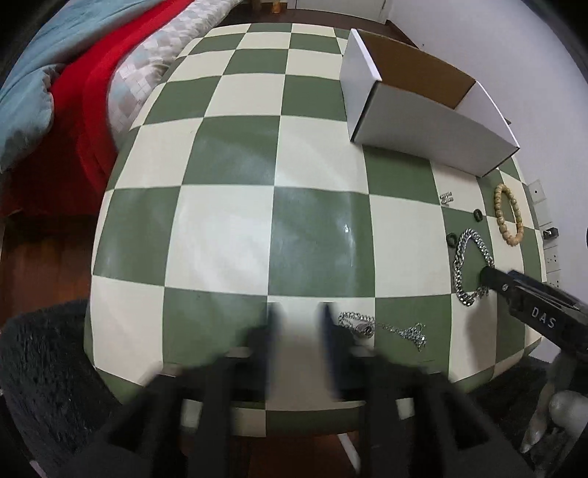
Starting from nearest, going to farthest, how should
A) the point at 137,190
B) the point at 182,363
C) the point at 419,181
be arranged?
the point at 182,363, the point at 137,190, the point at 419,181

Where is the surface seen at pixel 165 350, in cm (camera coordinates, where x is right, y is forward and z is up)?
(-9.2, 12.8, -7.1)

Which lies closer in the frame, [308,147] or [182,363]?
[182,363]

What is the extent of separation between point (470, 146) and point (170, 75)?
1.182 feet

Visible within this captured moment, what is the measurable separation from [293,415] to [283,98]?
274 mm

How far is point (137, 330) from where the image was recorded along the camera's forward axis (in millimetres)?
129

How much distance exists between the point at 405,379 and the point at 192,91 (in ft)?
0.986

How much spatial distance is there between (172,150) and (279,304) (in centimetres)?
16.1

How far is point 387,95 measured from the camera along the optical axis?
119 millimetres

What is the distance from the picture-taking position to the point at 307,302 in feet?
0.479

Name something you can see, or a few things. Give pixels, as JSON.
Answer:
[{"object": "thin chain", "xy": [415, 334]}]

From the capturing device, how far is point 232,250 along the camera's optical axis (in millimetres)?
150

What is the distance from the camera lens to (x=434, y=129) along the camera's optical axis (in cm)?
14.1

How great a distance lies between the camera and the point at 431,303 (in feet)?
0.499

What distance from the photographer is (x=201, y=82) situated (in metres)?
0.192

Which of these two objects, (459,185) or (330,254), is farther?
(459,185)

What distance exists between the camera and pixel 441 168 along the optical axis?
186 mm

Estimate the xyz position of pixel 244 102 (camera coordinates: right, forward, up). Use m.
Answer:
(-0.051, 0.185, 0.146)
